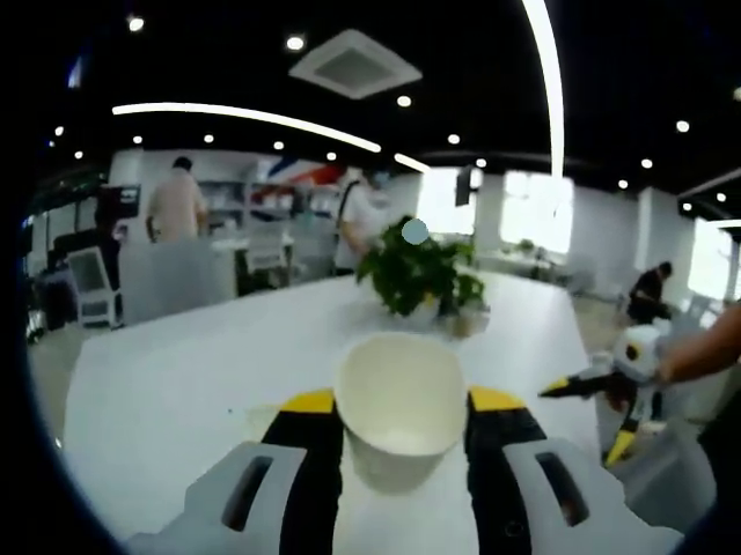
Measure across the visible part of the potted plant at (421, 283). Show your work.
True size ≈ 23.4 cm
Edge pixels: (406, 315), (441, 244)
Apparent size = √((441 - 406)² + (315 - 244)²) = 79 px
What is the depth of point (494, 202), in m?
5.222
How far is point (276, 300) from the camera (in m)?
0.899
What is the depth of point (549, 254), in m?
4.630
